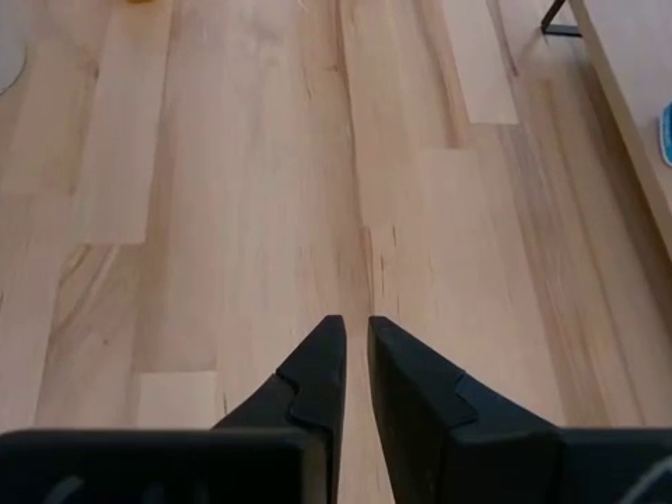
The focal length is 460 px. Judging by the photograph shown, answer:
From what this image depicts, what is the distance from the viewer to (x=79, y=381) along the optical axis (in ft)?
0.784

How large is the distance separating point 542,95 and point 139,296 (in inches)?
13.70

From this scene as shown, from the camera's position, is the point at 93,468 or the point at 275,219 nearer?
the point at 93,468

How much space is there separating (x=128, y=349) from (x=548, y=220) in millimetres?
292

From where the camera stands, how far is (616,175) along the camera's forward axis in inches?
14.11

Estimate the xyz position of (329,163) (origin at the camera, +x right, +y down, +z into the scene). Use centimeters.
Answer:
(-0.5, -6.3, 32.2)

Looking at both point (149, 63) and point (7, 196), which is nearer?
point (7, 196)

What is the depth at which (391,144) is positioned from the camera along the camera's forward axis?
1.107 ft

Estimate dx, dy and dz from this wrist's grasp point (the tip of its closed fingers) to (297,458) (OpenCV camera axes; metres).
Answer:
(-0.009, -0.004, -0.074)

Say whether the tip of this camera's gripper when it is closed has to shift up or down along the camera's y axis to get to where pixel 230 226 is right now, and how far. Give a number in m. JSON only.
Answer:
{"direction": "up", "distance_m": 0.036}

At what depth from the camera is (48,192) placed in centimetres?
28.0

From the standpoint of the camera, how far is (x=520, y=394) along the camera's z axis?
275 millimetres

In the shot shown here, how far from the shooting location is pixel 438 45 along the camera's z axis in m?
0.389

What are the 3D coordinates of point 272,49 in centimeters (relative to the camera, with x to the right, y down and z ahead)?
(-5.1, -16.0, 35.8)

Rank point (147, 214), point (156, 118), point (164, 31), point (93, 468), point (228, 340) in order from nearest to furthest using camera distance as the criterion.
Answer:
point (93, 468), point (228, 340), point (147, 214), point (156, 118), point (164, 31)

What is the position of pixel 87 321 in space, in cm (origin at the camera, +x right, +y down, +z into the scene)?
(-14.2, 4.0, 25.2)

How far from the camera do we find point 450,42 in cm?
39.2

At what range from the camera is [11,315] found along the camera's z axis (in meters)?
0.247

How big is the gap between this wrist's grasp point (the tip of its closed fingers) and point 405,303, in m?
0.183

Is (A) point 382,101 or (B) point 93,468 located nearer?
(B) point 93,468

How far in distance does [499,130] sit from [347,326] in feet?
0.665

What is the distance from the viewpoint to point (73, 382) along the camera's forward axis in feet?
0.781

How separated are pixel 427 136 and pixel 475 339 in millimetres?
155

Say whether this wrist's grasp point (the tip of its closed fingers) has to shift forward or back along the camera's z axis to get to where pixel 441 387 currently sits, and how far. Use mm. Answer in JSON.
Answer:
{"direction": "back", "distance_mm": 39}

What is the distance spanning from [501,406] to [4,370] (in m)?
0.267

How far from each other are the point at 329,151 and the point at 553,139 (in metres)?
0.182

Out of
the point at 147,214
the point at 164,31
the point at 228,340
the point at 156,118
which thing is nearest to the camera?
the point at 228,340
